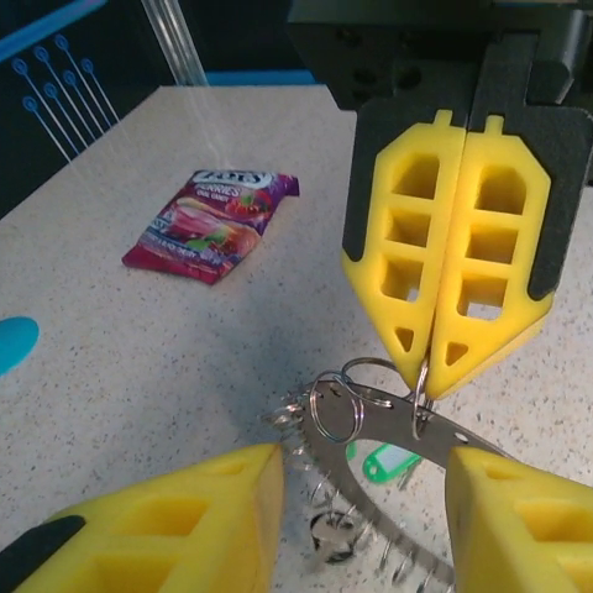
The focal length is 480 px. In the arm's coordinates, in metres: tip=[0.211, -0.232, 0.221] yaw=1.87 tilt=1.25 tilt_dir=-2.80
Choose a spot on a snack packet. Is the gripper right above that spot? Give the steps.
Snack packet: pixel (213, 222)
Spot straight below the gripper: below the image
Error right in the image: about -0.178 m
Error up in the image: about 0.344 m
Image right, in the arm's axes = (cos(yaw), sin(yaw)) = (cos(1.87), sin(1.87)) = (-0.295, 0.956)
Image up, in the arm's axes = (-sin(yaw), cos(yaw)) = (-0.956, -0.295)
Move = error right * image right + error up * image up = -0.178 * (-0.295, 0.956) + 0.344 * (-0.956, -0.295) = (-0.276, -0.272) m
Target = tip + move = (0.211, -0.232) + (-0.276, -0.272) = (-0.065, -0.504) m
Length of the move = sqrt((-0.276)^2 + (-0.272)^2) = 0.388 m
Lined up (within 0.02 m)? 0.388 >= 0.02, so no
